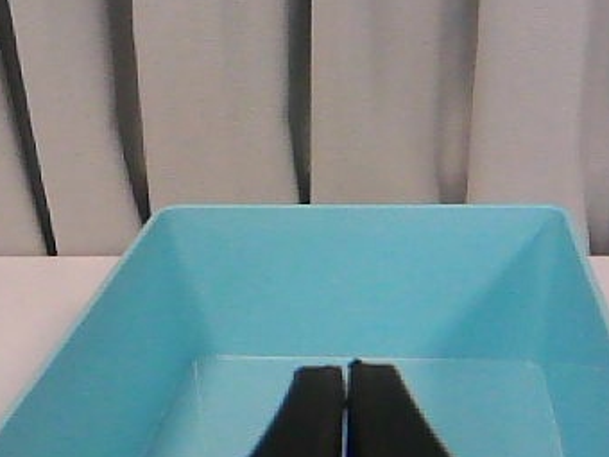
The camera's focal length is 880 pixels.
Prompt: I'd like to know how much farther pixel [283, 36] is than the light-blue box at [135, 379] from where the camera is. Answer in a sentence.
Response: Measured from the camera, pixel [283, 36] sits behind the light-blue box at [135, 379] by 158mm.

Prompt: Depth of pixel [298, 264] from the viewer? Answer in a sentence.
Response: Relative to the camera, pixel [298, 264] sits at a depth of 530mm.

Prompt: Range to pixel [65, 15]? Answer in a sentence.
Response: Looking through the camera, pixel [65, 15] is about 618mm away.

Prompt: So how far away from us is pixel [534, 196] in this picture? Answer in a sentence.
Response: Pixel [534, 196] sits 651mm from the camera.

Prompt: I'm trying to tell which is farther from the camera, pixel [217, 448] or pixel [357, 405]. Answer in a sentence.
Response: For pixel [217, 448] versus pixel [357, 405], the deeper object is pixel [217, 448].

Prompt: For this image, determine the depth of pixel [353, 194]. Answer in a sentence.
Response: The distance from the camera to pixel [353, 194] is 668mm.

Prompt: How far are the light-blue box at [135, 379] and pixel [357, 405] from each other? Answer in a sentence.
Response: The light-blue box at [135, 379] and pixel [357, 405] are 384mm apart.

